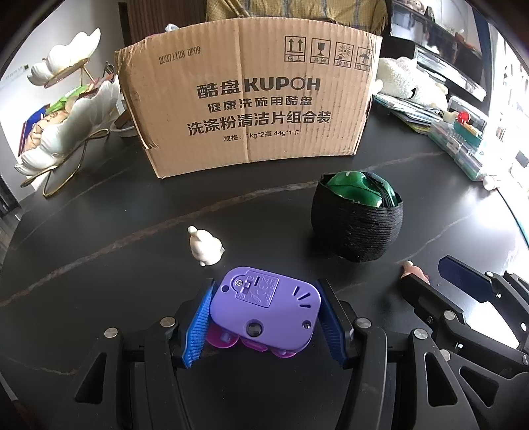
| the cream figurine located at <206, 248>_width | 1.8 cm |
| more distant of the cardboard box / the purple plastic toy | The cardboard box |
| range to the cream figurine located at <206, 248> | 12.9 cm |
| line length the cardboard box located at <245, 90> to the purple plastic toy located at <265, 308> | 16.2 cm |
